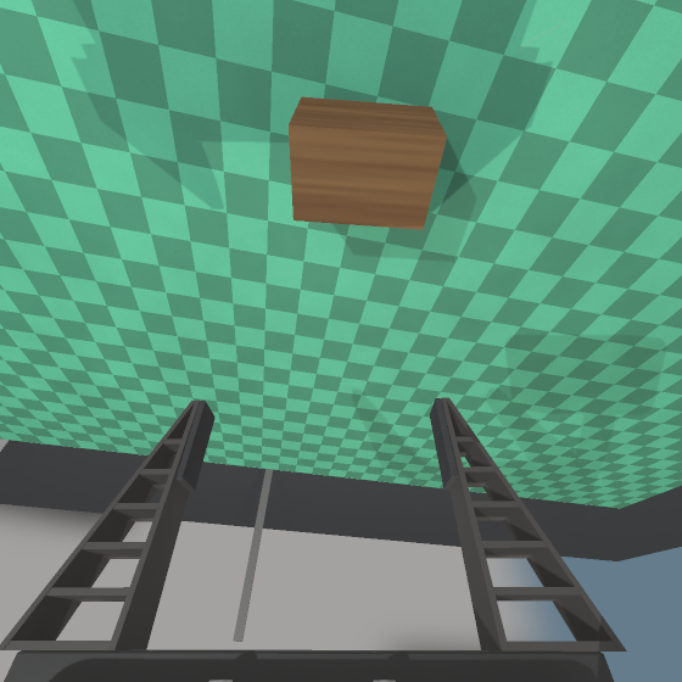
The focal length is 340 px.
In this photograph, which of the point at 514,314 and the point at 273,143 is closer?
the point at 273,143

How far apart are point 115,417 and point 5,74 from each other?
0.885 ft

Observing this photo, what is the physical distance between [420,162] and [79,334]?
0.798 ft

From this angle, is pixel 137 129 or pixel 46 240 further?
pixel 46 240

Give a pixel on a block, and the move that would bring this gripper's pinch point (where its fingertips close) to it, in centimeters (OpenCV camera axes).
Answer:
[363,162], offset (1.5, -8.4, -1.8)

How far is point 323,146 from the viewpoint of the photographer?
0.357ft

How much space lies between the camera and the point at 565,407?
27.4 cm

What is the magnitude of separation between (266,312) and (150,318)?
0.250ft

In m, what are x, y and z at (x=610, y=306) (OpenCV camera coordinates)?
(0.154, -0.020, 0.195)

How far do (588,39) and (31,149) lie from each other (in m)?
0.216

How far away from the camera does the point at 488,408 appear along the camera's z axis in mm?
280

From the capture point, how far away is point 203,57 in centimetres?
12.0

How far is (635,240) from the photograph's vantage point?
0.539ft

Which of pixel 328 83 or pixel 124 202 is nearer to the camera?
pixel 328 83

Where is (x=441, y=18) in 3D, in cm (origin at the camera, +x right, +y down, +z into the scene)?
(3.2, -10.4, 11.0)

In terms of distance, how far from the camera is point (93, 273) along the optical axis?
7.60 inches

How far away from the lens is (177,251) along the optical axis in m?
0.180

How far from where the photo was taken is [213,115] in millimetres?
133
